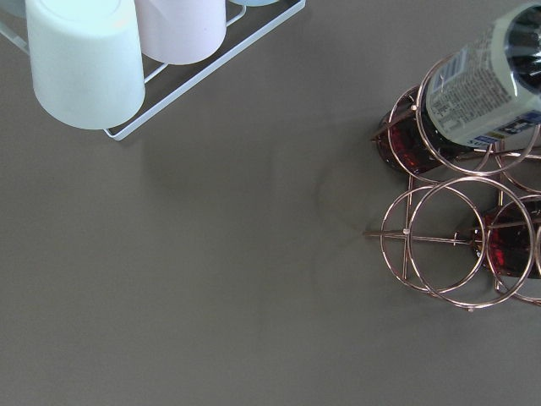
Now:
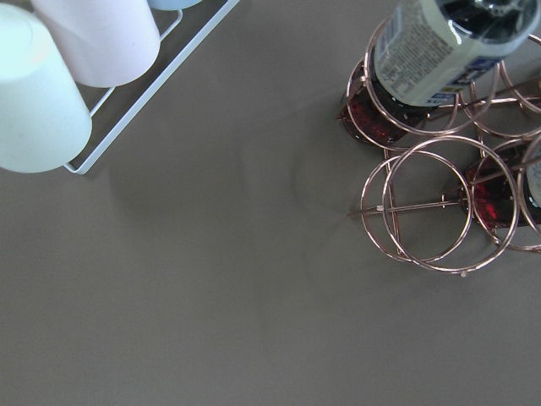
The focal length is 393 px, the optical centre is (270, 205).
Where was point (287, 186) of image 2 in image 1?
[311, 194]
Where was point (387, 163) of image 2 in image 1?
[413, 192]
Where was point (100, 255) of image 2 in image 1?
[118, 223]
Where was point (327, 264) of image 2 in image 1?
[334, 276]
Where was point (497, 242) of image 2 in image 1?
[498, 288]
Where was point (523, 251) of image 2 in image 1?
[523, 301]
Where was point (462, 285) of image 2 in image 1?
[457, 322]
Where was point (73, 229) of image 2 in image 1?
[98, 192]
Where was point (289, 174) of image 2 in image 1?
[315, 183]
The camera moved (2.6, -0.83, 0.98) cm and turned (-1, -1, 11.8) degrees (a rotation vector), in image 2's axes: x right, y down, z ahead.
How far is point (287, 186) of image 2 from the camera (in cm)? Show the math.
In image 1: (311, 194)
Lens distortion: small
Corrected for the turn = (311, 194) rotated by (1, 1, -11.8) degrees = (314, 178)
Disparity in x = 314 - 287 = 27 px
Pixels from centre = 314 - 270 = 44 px
Depth = (focal length · move right - pixels from centre · move ahead) / disparity = (393 · 2.6 - 44 · 0.98) / 27 = (1021.8 - 43.12) / 27 = 978.68 / 27 = 36.2 cm
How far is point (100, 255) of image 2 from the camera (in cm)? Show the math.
In image 1: (118, 223)
Lens distortion: small
Corrected for the turn = (118, 223) rotated by (1, 1, -11.8) degrees = (132, 246)
Disparity in x = 132 - 100 = 32 px
Pixels from centre = 132 - 270 = -138 px
Depth = (focal length · move right - pixels from centre · move ahead) / disparity = (393 · 2.6 - (-138) · 0.98) / 32 = (1021.8 - (-135.24)) / 32 = 1157.04 / 32 = 36.2 cm
